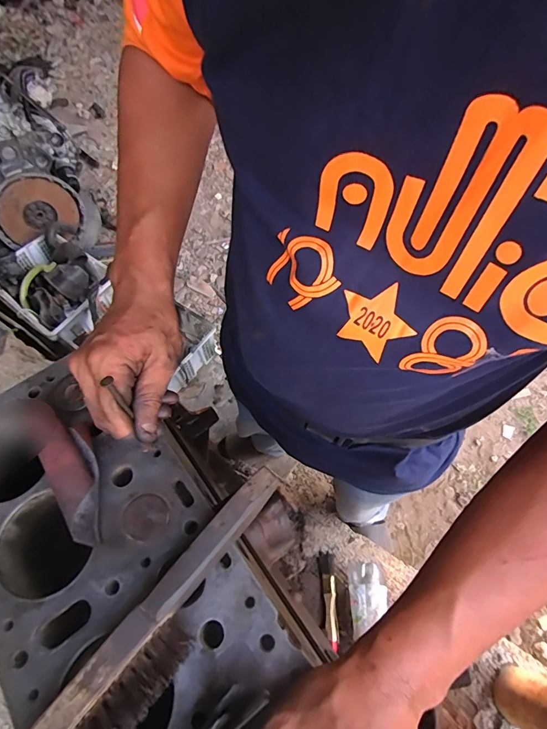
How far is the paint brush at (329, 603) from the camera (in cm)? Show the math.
Edge pixels: (324, 553), (334, 653)
Real size parallel to the image plane ≈ 18.6 cm
Apparent size = √((334 - 324)² + (653 - 553)²) = 100 px
Focal length ≈ 400 px
Distance = focal length · real size / apparent size = 400 · 18.6 / 100 = 74.4 cm
